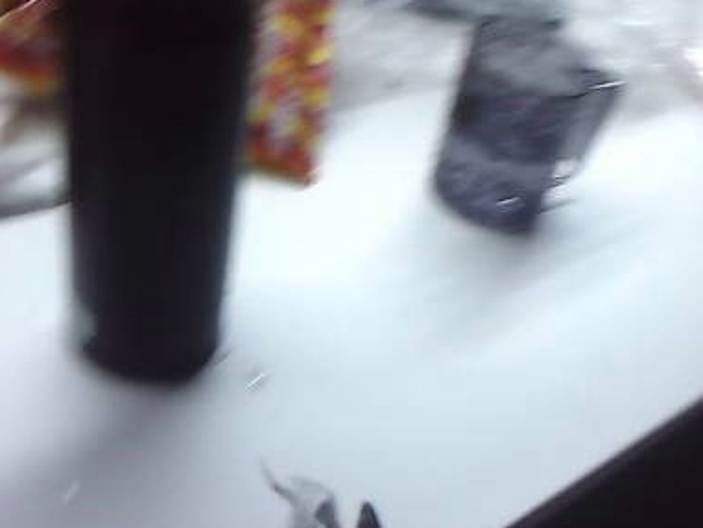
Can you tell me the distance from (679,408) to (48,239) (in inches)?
12.27

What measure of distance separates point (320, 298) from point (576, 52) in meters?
0.201

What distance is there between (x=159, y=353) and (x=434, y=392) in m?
0.122

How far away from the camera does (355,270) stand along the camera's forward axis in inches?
16.87

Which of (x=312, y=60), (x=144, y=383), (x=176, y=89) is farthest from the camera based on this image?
(x=312, y=60)

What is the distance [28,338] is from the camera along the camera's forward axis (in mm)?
362

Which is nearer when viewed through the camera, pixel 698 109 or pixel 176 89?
pixel 176 89

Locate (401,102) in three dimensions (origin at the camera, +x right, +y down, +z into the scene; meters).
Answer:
(0.033, -0.108, 0.551)

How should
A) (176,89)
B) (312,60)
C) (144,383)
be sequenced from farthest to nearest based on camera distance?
(312,60) > (144,383) > (176,89)

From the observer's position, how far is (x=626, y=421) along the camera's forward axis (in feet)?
1.284

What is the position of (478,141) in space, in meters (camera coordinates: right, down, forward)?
(0.068, -0.066, 0.442)

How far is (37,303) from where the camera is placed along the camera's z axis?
0.375 meters

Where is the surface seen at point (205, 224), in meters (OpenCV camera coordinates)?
(-0.052, -0.014, 0.305)

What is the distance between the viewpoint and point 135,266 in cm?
30.9

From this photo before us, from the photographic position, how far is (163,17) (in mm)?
239

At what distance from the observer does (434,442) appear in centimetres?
36.3

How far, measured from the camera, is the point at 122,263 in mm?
308

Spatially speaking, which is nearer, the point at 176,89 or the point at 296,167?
the point at 176,89

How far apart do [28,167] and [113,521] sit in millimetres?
185

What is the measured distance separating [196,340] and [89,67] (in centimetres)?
13.3

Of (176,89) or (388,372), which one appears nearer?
(176,89)

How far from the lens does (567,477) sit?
0.363m

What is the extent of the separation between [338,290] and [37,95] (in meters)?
0.197
